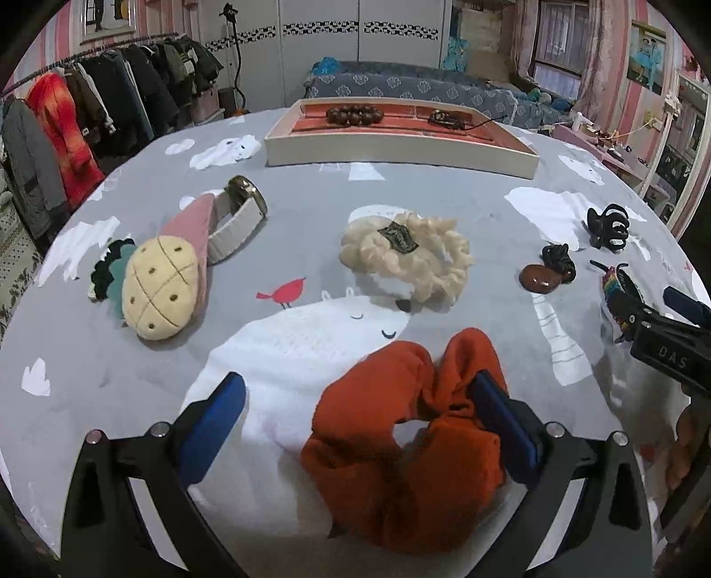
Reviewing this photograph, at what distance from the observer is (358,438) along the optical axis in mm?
80

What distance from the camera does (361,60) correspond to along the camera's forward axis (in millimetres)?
2408

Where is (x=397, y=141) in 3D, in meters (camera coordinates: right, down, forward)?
(0.044, -0.159, 0.256)

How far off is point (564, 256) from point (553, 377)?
10.4 cm

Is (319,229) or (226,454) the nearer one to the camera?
(226,454)

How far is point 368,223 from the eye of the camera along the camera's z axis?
0.185 m

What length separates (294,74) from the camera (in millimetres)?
2494

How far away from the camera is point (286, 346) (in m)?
0.138

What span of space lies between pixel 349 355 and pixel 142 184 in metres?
0.377

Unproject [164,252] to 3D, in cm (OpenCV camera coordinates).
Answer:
(-10.3, -2.1, 12.0)

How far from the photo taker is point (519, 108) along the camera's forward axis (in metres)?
1.246

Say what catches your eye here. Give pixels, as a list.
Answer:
- orange scrunchie [400,449]

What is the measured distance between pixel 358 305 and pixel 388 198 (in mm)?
121

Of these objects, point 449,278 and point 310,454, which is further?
point 449,278

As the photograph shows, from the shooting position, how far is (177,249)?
12.7 centimetres

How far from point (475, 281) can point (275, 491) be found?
0.165 meters

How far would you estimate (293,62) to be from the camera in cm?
236.2
